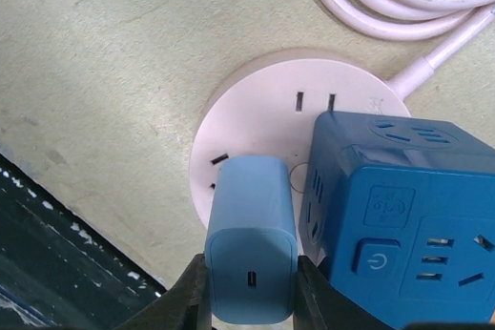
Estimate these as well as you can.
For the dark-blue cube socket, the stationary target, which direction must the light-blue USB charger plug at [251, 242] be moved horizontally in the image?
Right.
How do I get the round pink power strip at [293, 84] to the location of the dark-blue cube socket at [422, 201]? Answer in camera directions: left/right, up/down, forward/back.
Right: 34 mm / down: 45 mm / back: 43 mm.
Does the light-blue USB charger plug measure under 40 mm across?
Yes.
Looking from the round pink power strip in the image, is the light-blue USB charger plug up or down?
Down.
